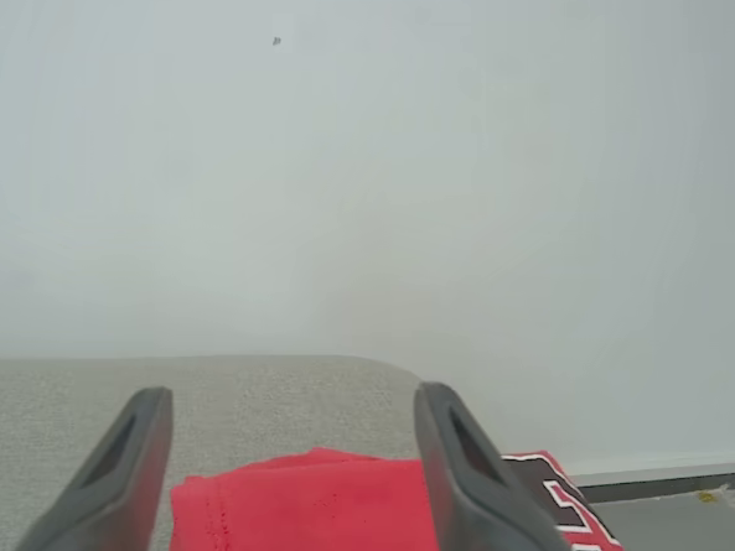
I'd like the distance from the camera to the pale wall located at (263, 118).
A. 504 mm B. 836 mm
A
the camera and the spot at (506, 513) less than 100 mm apart?
A. No B. Yes
B
In terms of depth, which comes first from the camera: the spot at (342, 313) or the spot at (669, 414)?
A. the spot at (669, 414) B. the spot at (342, 313)
B
Given 200 mm, is the spot at (343, 436) nearer the camera than that?
A. Yes B. No
B
Who's closer to the camera, the spot at (543, 118) or the spot at (60, 135)?
A. the spot at (543, 118) B. the spot at (60, 135)
B
I'd like to know the distance between the spot at (174, 280) and the pale wall located at (263, 118).
A. 61 mm B. 97 mm C. 155 mm
C
Distance of the spot at (174, 280) from the lens?
A. 529 mm B. 265 mm
A
